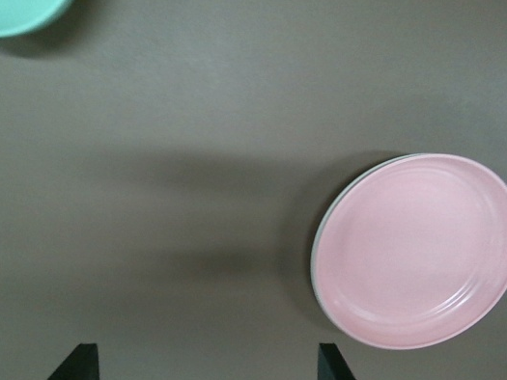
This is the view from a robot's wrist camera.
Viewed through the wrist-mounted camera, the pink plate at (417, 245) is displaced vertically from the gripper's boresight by 9 millimeters up.
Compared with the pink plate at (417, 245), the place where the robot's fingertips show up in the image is lower.
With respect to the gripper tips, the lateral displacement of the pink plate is 194 millimeters to the right.
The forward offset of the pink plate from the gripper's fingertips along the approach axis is 208 millimeters.
